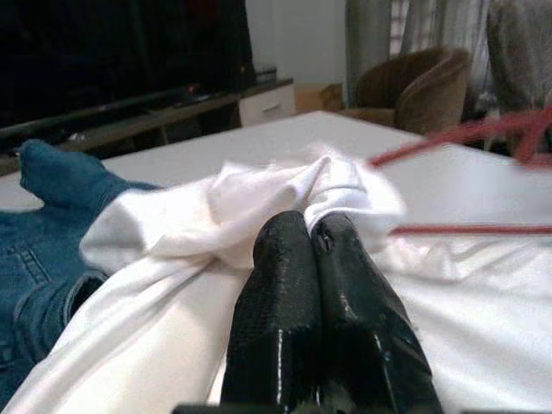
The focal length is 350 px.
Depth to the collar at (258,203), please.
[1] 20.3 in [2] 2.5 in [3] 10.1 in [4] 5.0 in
4
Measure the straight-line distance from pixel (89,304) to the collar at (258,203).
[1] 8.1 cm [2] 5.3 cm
1
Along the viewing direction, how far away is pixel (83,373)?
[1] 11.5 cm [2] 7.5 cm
1
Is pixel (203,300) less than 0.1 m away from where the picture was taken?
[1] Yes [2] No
2
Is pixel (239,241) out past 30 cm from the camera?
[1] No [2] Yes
1
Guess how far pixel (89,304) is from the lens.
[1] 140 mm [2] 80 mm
1
